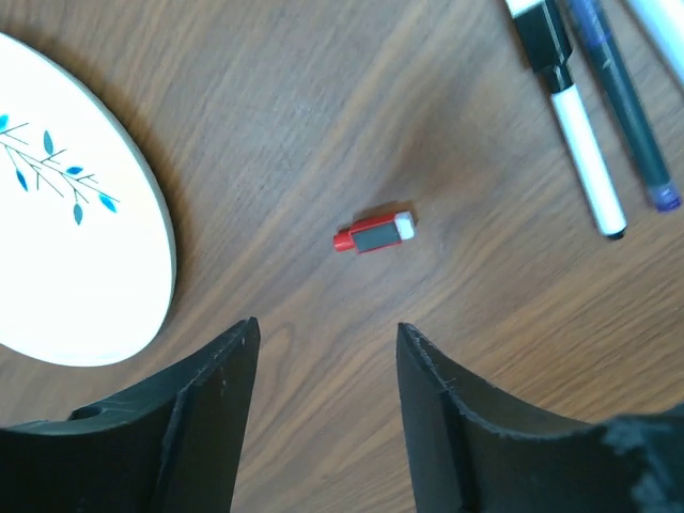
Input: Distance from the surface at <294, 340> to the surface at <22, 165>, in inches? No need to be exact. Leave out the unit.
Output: 7
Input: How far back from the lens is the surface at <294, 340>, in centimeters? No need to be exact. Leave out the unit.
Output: 25
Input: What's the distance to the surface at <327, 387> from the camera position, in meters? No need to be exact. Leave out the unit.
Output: 0.27
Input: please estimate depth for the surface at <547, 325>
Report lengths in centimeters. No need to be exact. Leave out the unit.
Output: 22
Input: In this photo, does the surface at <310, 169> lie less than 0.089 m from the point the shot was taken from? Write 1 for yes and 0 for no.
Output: 0
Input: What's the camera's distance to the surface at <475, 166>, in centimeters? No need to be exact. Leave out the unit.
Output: 19
